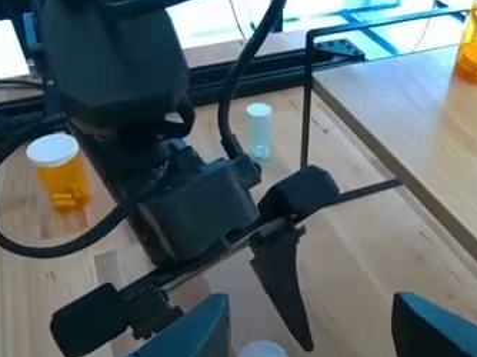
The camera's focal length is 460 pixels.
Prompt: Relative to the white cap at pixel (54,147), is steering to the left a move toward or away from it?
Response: toward

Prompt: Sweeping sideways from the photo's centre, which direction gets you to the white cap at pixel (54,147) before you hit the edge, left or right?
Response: left

